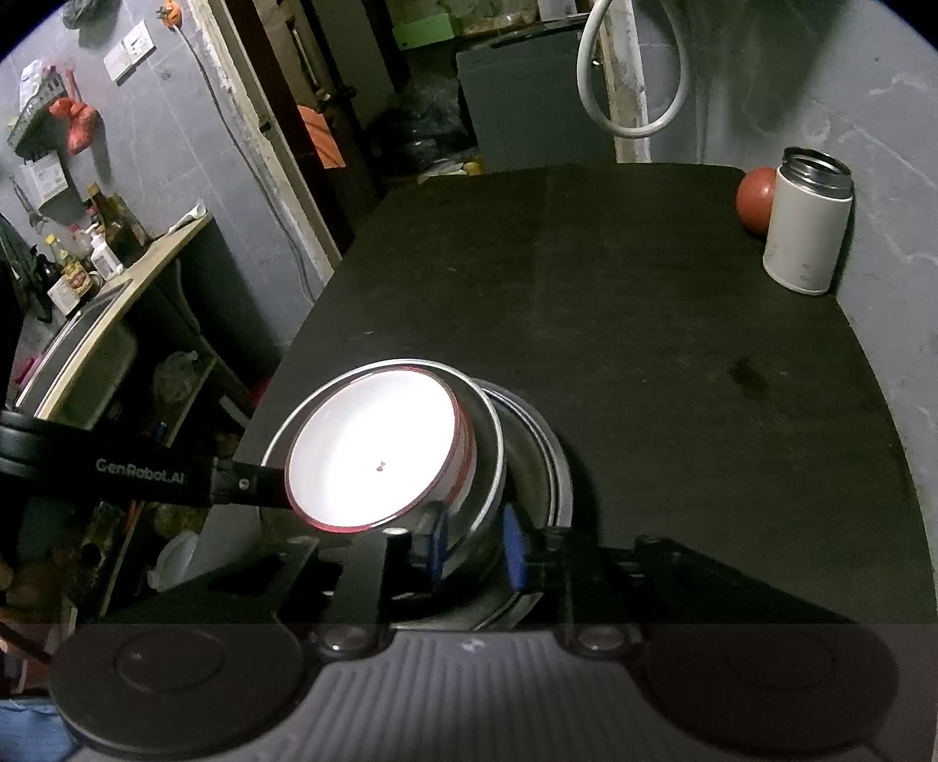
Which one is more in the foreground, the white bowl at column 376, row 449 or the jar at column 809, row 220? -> The white bowl.
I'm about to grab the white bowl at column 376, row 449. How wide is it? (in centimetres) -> 7.7 cm.
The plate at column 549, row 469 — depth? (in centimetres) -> 19.4 cm.
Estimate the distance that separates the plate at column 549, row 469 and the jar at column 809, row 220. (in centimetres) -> 28.5 cm.
